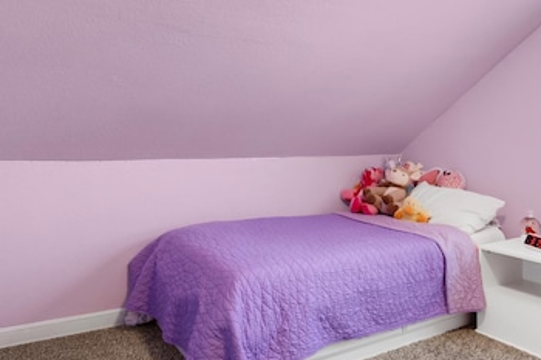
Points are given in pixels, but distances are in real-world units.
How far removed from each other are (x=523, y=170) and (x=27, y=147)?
2895 mm

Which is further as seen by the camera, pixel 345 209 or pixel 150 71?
pixel 345 209

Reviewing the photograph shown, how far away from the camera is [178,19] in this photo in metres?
2.05

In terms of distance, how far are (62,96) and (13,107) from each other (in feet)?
0.72

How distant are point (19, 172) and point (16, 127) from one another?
34 centimetres

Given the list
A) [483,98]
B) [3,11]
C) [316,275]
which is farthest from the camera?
[483,98]

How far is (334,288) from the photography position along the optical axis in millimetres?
2242

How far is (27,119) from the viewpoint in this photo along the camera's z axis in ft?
7.77

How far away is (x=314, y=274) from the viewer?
2.21m

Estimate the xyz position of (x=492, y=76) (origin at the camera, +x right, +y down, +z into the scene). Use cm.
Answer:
(149, -70, 312)

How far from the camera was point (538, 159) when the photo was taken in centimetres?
290

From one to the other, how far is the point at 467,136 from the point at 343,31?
146cm

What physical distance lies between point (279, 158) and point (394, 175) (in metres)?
0.86

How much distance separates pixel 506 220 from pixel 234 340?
6.94 ft

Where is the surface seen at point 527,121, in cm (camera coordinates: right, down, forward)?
(162, -37, 293)

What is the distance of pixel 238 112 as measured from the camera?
9.13ft

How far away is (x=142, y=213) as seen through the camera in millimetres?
2974

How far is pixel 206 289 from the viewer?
2.10 m

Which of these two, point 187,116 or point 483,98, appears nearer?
point 187,116

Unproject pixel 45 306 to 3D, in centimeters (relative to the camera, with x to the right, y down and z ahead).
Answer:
(-123, 69, 278)

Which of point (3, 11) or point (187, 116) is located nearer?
point (3, 11)

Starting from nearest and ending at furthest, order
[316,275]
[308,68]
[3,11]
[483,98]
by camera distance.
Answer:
[3,11] → [316,275] → [308,68] → [483,98]

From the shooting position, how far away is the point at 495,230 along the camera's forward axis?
9.63 feet
